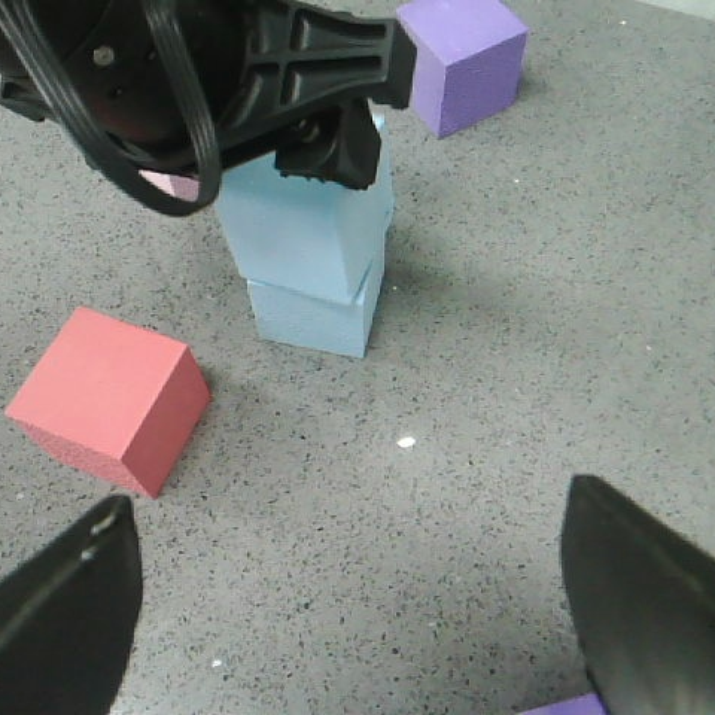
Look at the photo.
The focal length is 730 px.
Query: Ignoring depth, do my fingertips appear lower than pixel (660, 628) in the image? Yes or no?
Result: no
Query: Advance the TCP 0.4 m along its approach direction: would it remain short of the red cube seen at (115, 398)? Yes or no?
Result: no
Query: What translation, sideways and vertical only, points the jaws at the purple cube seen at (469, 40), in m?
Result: right: 0.069 / up: 0.084
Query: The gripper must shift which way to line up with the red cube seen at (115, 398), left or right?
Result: left
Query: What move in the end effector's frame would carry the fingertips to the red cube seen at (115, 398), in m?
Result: left: 0.108 / down: 0.070 / forward: 0.203
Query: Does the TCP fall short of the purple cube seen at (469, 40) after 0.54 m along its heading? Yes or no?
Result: no
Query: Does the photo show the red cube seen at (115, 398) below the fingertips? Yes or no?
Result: no
